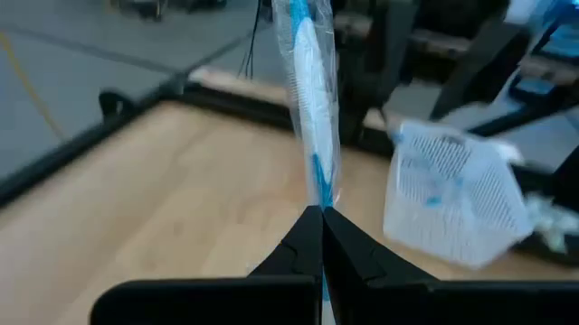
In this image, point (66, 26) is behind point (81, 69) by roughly 71 centimeters.
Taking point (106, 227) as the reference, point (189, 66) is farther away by 244 centimeters.
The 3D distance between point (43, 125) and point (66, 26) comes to 206 centimeters.
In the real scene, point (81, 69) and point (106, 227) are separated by 279 centimeters, point to point.
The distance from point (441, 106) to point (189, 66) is 296 centimeters.
